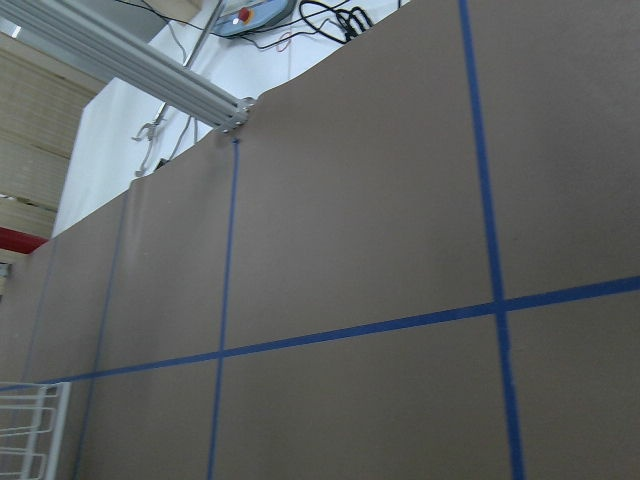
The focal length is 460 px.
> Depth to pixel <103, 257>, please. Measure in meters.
1.02
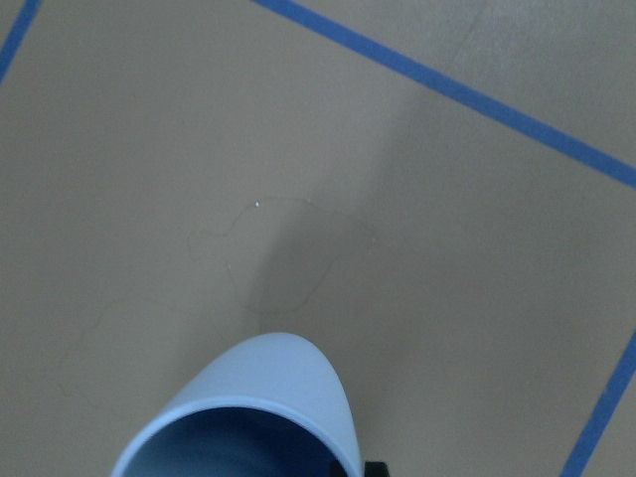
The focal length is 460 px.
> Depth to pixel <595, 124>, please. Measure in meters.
0.26
